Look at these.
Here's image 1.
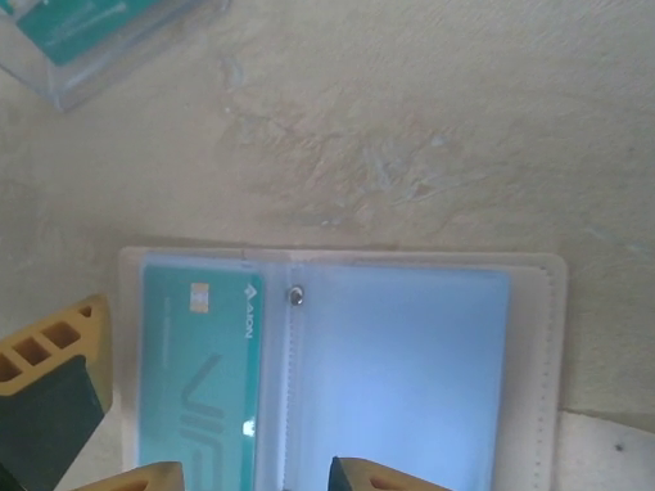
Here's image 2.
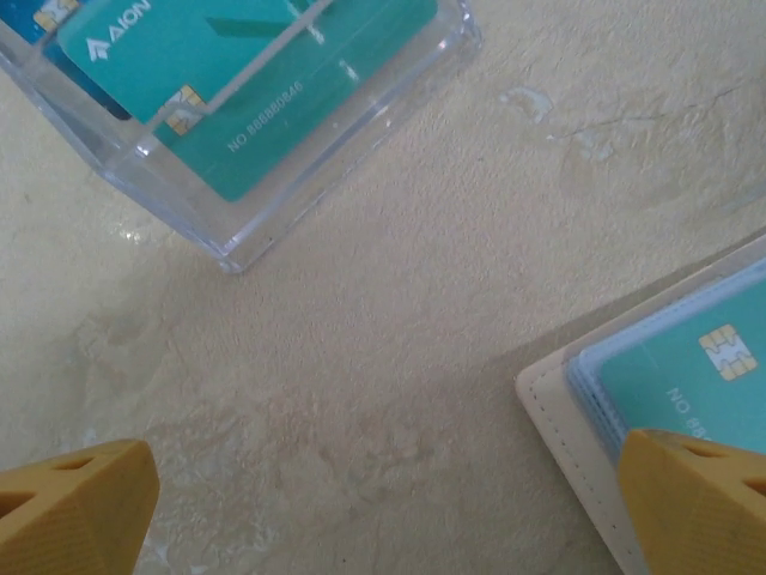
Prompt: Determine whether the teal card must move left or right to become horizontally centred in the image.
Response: Left.

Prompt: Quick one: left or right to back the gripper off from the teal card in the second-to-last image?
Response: Right.

